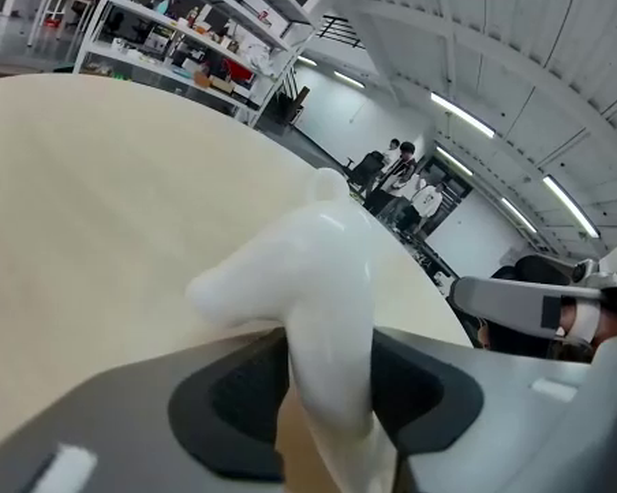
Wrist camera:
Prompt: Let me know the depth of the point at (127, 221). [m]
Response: about 0.155 meters

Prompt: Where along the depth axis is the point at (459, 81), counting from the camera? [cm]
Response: about 214.2 centimeters

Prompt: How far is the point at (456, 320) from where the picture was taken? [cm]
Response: about 42.8 centimeters

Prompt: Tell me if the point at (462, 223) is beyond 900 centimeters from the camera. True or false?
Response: false

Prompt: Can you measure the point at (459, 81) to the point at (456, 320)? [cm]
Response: about 379.0 centimeters

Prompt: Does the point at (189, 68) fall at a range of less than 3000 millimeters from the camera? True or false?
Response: true

